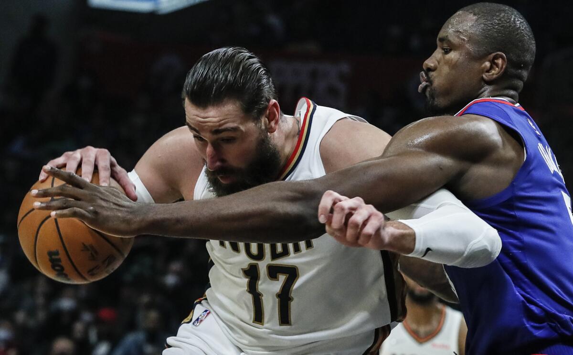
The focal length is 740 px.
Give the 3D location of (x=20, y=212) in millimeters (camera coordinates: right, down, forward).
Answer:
(-1186, 156, 3320)

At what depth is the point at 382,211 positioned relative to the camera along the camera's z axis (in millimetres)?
2500

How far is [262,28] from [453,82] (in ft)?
34.3

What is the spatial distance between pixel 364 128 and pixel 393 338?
8.72ft

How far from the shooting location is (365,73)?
12.2 metres

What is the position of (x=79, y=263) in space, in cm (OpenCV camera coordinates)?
(-89, 37, 319)

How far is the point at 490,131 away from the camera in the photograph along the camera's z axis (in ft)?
8.23

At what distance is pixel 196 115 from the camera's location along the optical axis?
287 cm

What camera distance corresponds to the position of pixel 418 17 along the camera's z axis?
1365 cm

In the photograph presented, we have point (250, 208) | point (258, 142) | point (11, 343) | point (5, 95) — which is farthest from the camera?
point (5, 95)

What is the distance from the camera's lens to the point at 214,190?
3098 millimetres

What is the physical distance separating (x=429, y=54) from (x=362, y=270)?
10078 millimetres

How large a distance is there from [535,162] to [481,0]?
11.0 m

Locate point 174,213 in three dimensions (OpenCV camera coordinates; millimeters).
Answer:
(-371, 120, 2465)

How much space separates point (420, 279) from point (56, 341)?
600cm

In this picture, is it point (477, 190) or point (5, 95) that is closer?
point (477, 190)

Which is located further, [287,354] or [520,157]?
[287,354]

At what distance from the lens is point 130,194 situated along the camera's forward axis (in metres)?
3.23

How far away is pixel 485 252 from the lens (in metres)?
2.35

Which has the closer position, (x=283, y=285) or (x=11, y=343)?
(x=283, y=285)

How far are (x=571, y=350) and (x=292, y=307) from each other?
1108mm

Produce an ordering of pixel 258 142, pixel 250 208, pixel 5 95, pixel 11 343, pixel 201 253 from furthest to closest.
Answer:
pixel 5 95
pixel 201 253
pixel 11 343
pixel 258 142
pixel 250 208

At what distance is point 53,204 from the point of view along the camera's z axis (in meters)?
2.47
